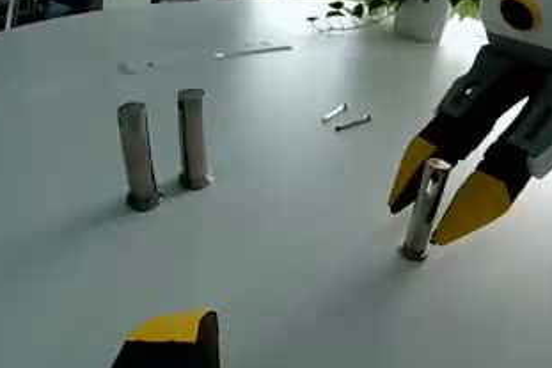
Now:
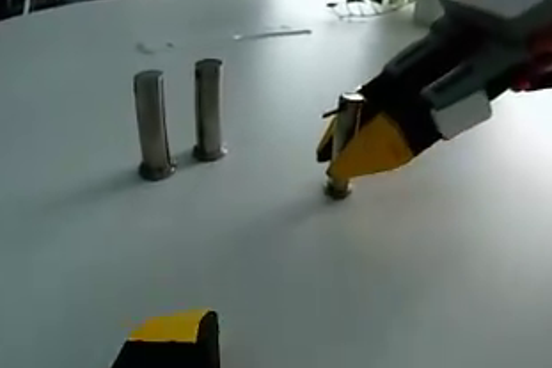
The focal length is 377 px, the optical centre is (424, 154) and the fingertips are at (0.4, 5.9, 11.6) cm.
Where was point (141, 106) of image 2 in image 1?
[126, 138]
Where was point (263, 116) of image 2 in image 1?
[248, 137]
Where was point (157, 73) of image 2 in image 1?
[140, 106]
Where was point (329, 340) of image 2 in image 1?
[325, 362]
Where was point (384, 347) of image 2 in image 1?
[379, 367]
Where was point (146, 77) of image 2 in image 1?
[130, 109]
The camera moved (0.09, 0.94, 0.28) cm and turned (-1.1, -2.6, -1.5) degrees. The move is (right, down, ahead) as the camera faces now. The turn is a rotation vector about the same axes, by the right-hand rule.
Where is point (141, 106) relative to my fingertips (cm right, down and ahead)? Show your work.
Same point in image 1: (126, 138)
Lens distortion: too large to triangulate
Depth by eye ≈ 17.1 cm
Right of the camera ≈ -16.3 cm
Down from the camera ≈ -2.8 cm
Offset = (right, down, depth) − fingertips = (-16.3, -2.8, 17.1) − (0.4, 5.9, 11.6) = (-16.7, -8.7, 5.5) cm
Would closing now pinch that exact spot? no
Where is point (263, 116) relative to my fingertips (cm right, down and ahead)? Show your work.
Same point in image 1: (248, 137)
Lens distortion: too large to triangulate
Depth by eye ≈ 29.8 cm
Right of the camera ≈ -13.6 cm
Down from the camera ≈ -3.2 cm
Offset = (right, down, depth) − fingertips = (-13.6, -3.2, 29.8) − (0.4, 5.9, 11.6) = (-14.0, -9.1, 18.2) cm
Would closing now pinch that exact spot? no
